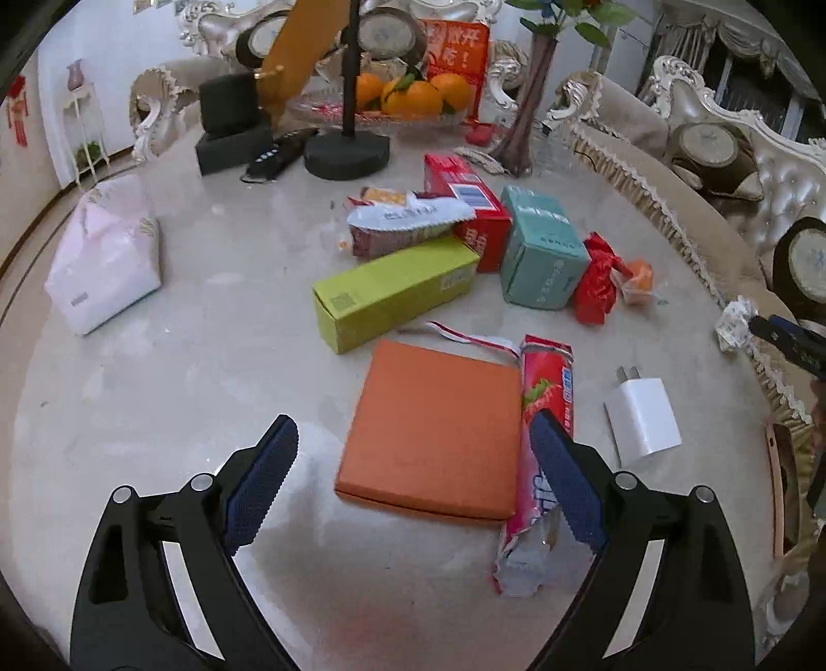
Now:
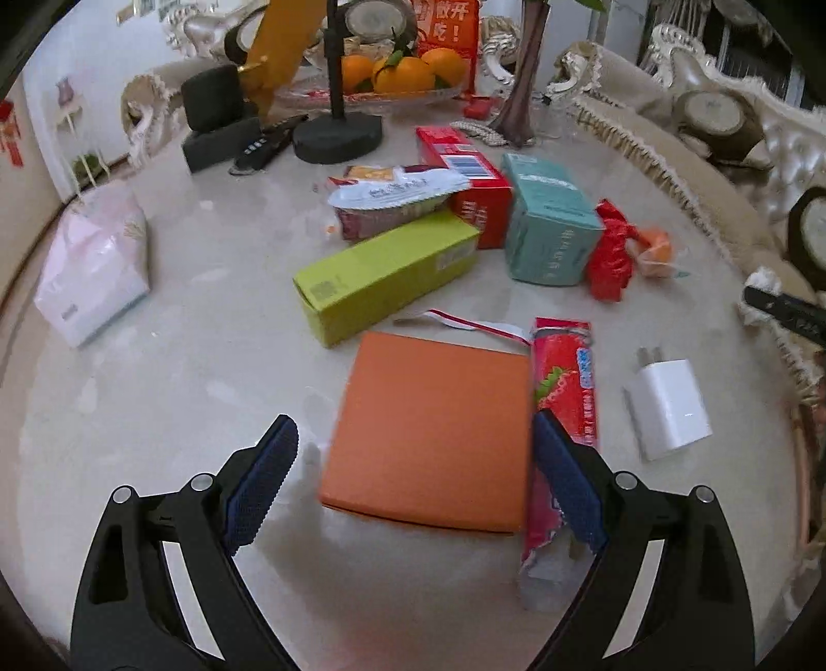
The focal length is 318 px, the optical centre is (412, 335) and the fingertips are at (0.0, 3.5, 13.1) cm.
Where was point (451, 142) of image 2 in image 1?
[457, 170]
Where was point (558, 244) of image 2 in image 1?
[550, 272]
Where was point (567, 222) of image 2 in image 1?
[558, 253]
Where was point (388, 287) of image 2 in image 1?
[397, 302]
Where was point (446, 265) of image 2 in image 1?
[449, 285]
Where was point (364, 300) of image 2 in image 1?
[375, 312]
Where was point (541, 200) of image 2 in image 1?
[537, 232]
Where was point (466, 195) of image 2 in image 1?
[470, 223]
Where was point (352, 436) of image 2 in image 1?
[366, 431]
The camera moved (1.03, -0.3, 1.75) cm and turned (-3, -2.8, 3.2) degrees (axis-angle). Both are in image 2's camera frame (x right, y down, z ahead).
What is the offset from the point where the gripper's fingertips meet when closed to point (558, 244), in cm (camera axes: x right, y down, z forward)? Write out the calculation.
Match in image 1: (550, 272)
Lens distortion: too large to triangulate
Depth ≈ 15.5 cm
Right of the camera ≈ 7.9 cm
Down from the camera ≈ -4.9 cm
Offset = (right, down, depth) - fingertips = (7.9, -4.9, 15.5) - (0.0, 3.5, 13.1) = (7.9, -8.4, 2.4) cm
Would closing now pinch that exact spot? no
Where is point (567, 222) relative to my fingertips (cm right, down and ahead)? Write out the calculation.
Match in image 1: (558, 253)
Lens distortion: too large to triangulate
Depth ≈ 14.5 cm
Right of the camera ≈ 8.1 cm
Down from the camera ≈ -5.9 cm
Offset = (right, down, depth) - fingertips = (8.1, -5.9, 14.5) - (0.0, 3.5, 13.1) = (8.1, -9.4, 1.4) cm
Would closing now pinch that exact spot? no
